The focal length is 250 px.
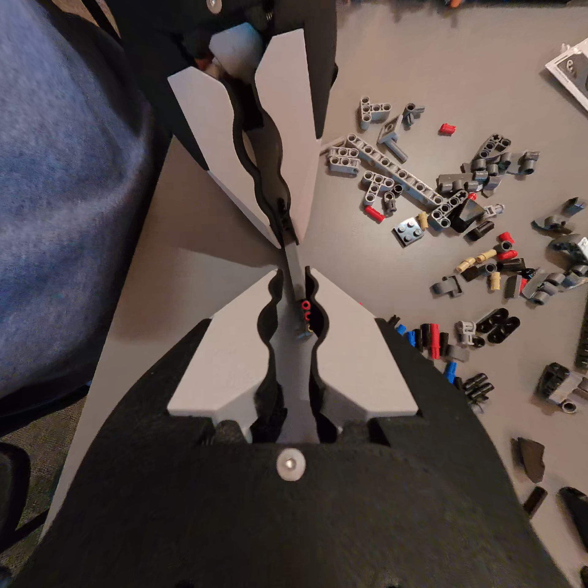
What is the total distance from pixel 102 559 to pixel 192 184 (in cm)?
21.4

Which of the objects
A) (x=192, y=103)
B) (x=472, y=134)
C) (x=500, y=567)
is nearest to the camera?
(x=500, y=567)

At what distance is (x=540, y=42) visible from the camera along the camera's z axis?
0.200 metres

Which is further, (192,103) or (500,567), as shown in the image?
(192,103)

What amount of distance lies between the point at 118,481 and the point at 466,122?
28.2 cm

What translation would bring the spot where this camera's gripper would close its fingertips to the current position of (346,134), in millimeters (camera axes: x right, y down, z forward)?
(42, -113, 46)

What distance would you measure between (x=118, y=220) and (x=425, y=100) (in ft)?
0.830

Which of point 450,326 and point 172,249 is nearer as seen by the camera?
point 450,326

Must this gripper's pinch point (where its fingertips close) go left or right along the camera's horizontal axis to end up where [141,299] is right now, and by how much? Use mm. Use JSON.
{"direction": "left", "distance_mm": 116}

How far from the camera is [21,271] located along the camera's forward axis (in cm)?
13.6

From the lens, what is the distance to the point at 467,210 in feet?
0.557

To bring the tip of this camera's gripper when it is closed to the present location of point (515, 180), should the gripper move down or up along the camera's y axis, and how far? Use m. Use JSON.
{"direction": "up", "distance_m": 0.070}

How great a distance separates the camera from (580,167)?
18.2 centimetres

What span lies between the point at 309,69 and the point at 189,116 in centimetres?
6.1

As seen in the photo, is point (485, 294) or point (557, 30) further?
point (557, 30)

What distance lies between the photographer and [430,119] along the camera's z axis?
19.6 cm

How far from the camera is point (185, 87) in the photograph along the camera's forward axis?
0.114 meters

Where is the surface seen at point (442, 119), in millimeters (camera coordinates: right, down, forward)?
(118, -138, 195)

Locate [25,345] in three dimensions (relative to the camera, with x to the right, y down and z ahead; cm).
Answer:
(-16.7, 3.2, 15.4)

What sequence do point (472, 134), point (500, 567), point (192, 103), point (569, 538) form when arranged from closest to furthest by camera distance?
point (500, 567)
point (192, 103)
point (569, 538)
point (472, 134)

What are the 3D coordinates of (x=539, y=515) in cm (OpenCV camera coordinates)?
(14.9, 13.4, 15.0)

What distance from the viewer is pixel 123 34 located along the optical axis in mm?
105

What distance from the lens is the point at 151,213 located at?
0.198 metres

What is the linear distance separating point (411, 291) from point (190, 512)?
6.80 inches

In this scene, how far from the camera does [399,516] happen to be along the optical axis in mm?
43

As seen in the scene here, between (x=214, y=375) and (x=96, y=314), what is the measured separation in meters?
0.165

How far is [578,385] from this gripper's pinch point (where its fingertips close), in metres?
0.191
